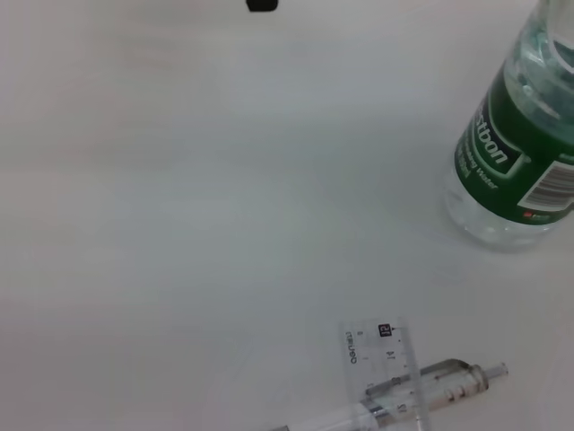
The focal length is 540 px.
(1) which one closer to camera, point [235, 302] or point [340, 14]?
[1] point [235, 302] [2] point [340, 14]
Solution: [1]
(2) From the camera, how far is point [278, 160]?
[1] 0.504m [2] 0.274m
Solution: [2]
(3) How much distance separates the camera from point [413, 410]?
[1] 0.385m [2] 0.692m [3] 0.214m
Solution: [3]
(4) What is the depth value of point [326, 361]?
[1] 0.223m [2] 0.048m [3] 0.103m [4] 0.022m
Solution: [1]
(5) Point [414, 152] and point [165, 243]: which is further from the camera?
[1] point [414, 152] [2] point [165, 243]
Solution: [1]
